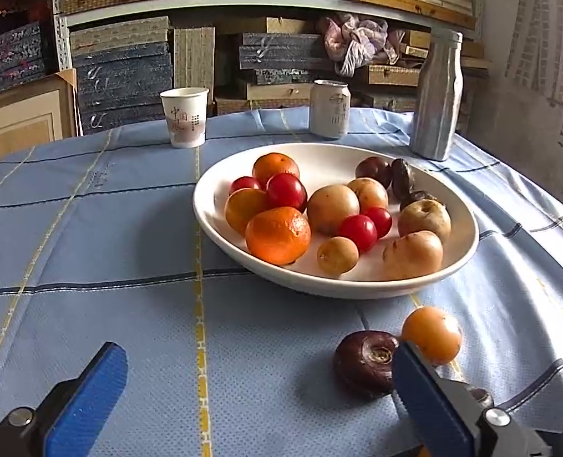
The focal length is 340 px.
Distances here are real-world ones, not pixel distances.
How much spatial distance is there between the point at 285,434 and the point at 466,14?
183.2 cm

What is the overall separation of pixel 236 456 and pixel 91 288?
0.167 metres

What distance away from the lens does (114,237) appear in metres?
0.285

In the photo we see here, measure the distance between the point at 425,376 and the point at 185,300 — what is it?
0.177 meters

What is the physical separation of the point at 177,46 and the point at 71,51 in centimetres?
42.1

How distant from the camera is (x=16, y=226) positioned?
0.960 feet

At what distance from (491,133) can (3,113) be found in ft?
7.213

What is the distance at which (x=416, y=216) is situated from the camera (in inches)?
10.25

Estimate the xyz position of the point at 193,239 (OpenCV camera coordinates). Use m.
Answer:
(-0.076, 0.009, 0.287)

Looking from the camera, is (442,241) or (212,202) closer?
(442,241)

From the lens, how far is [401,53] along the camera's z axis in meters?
1.247

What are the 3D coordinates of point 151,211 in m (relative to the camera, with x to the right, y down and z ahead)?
(-0.130, -0.018, 0.324)

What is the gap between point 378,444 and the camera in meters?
0.144

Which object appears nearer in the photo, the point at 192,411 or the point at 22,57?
the point at 192,411

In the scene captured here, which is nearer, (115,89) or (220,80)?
(115,89)

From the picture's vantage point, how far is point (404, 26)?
51.14 inches

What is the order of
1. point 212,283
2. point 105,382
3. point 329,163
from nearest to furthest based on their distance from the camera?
point 105,382, point 212,283, point 329,163

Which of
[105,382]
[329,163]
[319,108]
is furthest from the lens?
[319,108]

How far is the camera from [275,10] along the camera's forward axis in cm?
122.9

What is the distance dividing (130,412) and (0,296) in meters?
0.168

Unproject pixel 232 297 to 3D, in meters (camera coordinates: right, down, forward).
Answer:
(-0.034, 0.048, 0.231)

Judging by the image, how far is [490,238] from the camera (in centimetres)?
30.8

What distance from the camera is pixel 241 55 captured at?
120.1 cm
